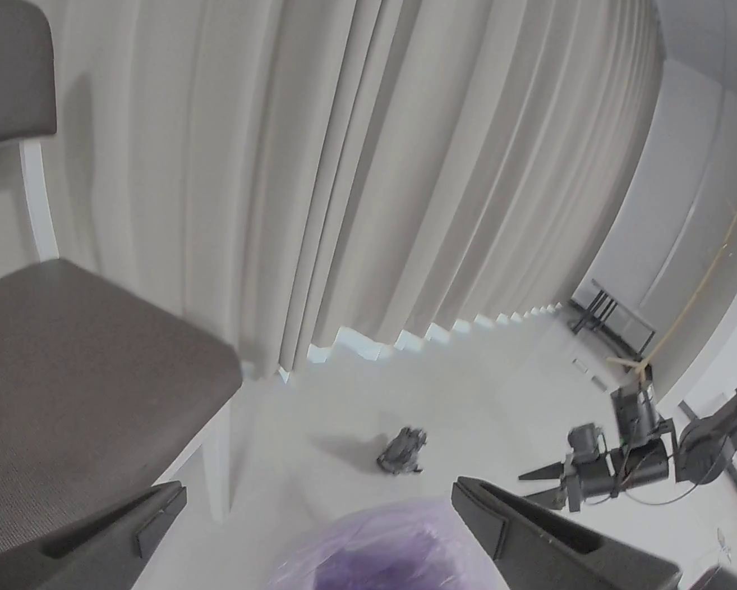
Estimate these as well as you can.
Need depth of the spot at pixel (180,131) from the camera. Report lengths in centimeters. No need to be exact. 42 cm
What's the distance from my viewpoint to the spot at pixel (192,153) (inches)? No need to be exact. 18 in
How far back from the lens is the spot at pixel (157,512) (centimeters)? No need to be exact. 6 cm
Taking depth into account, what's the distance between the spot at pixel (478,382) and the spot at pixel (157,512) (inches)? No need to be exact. 47 in
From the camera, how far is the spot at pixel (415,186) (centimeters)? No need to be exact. 81 cm
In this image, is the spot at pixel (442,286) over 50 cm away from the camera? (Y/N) Y
